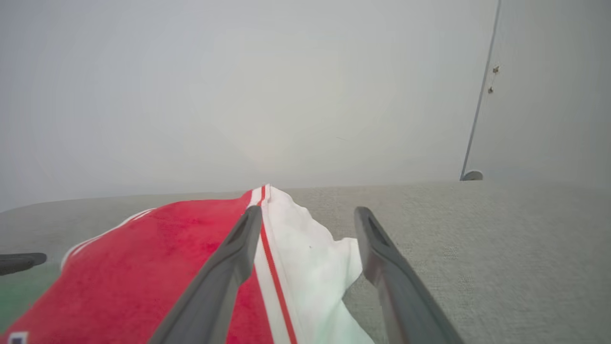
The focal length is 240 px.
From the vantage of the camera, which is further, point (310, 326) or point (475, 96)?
point (475, 96)

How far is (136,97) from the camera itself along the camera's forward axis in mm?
453

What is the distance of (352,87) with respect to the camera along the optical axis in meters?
0.422

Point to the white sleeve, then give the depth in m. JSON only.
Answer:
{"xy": [310, 268], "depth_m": 0.150}

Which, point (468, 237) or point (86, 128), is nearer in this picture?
point (468, 237)

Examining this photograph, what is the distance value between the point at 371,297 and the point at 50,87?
688 mm

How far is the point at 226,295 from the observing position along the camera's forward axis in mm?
68

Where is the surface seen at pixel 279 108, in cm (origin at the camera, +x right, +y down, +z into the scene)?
(-4.8, -11.9, 44.6)

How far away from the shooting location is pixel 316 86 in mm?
425

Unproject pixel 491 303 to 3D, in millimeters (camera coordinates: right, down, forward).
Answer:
(133, 93, 161)

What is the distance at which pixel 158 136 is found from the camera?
0.485m

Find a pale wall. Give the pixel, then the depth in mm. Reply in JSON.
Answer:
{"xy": [239, 86], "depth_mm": 434}

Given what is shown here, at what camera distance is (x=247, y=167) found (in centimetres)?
50.2

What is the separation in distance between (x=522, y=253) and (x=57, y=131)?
81.1 cm

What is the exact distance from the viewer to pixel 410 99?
42.3cm

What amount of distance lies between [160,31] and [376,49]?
376 mm

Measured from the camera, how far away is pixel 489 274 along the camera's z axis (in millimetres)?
182

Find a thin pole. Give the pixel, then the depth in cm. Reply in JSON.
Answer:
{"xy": [482, 91], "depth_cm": 40.9}

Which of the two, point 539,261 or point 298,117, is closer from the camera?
point 539,261

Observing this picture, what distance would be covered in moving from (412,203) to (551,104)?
385 mm
